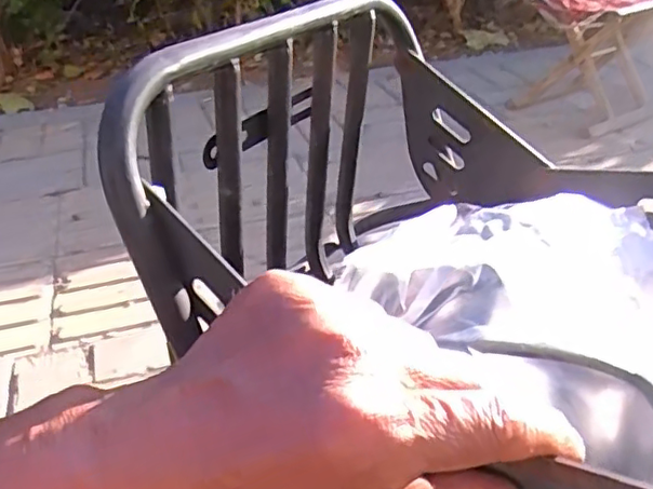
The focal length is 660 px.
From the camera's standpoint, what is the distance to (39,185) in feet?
4.82

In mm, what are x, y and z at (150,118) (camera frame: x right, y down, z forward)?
(-71, -51, 265)

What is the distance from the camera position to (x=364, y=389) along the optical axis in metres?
0.19

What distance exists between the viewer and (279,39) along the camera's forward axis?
31.7 centimetres

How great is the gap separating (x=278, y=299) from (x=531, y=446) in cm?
8.7

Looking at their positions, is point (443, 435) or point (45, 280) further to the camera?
point (45, 280)

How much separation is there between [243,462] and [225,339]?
0.144 ft

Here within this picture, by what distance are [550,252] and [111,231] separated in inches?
42.34

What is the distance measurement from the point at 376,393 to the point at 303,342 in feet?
0.09

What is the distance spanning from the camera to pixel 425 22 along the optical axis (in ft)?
8.67

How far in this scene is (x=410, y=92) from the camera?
1.423ft

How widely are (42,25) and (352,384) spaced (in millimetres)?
2297

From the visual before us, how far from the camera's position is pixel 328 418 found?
18.0cm

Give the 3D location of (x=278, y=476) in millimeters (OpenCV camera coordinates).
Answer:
(-13, 64, 183)

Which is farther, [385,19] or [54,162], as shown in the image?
[54,162]

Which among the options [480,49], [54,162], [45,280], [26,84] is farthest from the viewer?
[480,49]

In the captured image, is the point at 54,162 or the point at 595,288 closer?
the point at 595,288

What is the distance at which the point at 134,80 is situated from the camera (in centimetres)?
24.8

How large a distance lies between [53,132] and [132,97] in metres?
1.68

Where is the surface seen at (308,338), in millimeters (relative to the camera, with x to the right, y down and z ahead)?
(-5, 28, 198)

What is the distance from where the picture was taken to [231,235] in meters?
0.34

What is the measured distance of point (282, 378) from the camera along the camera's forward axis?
19.3 centimetres

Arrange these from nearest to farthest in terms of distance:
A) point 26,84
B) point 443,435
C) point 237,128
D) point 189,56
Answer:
point 443,435, point 189,56, point 237,128, point 26,84
